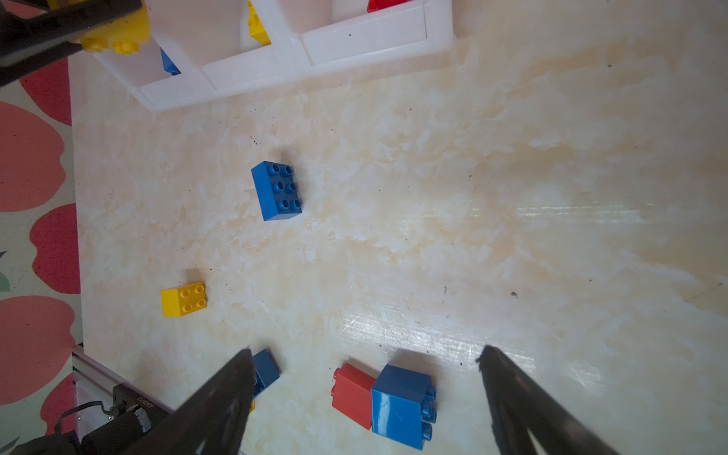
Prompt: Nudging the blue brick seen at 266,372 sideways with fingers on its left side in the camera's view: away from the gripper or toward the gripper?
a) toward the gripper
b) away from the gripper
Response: a)

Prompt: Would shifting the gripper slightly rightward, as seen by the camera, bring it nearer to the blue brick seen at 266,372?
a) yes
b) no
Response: b)

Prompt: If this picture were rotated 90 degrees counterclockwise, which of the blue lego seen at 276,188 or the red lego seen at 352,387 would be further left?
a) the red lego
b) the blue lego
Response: b)

